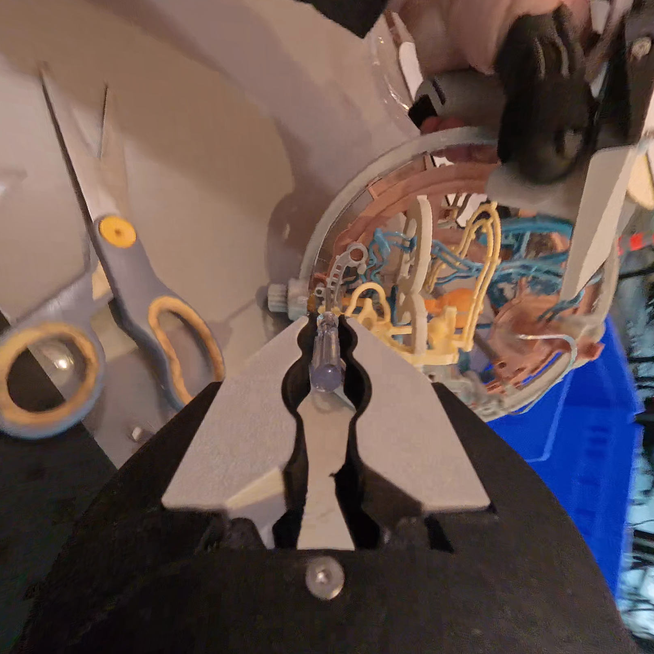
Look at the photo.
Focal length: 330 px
I want to know how far pixel <213, 57> is from the camera.
A. 39 centimetres B. 25 centimetres C. 16 centimetres
B. 25 centimetres

I want to know how far pixel <423, 168> is from the camera.
A. 21 centimetres B. 12 centimetres
A. 21 centimetres

I want to know how far pixel <589, 629> is from the camera.
A. 2 centimetres B. 4 centimetres C. 3 centimetres
B. 4 centimetres

I want to know how far pixel <494, 296> is from the camera.
A. 36 centimetres B. 25 centimetres C. 53 centimetres
B. 25 centimetres

